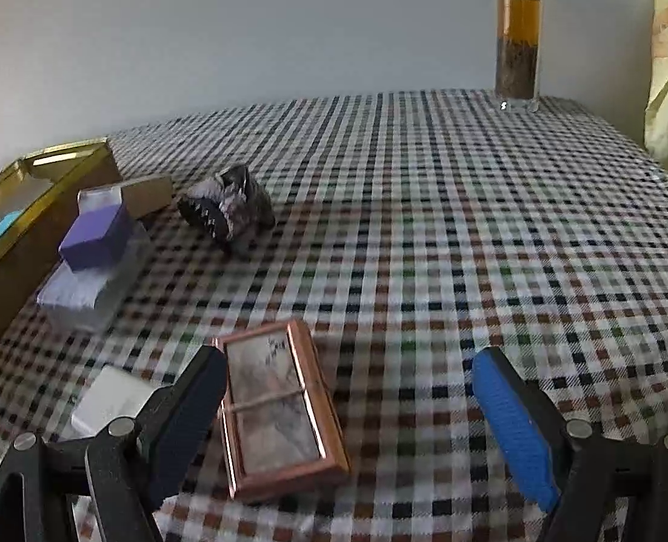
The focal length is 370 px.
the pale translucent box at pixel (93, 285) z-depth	7.0 inches
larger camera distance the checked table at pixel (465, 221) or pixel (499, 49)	pixel (499, 49)
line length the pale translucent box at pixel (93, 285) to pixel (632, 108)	26.8 inches
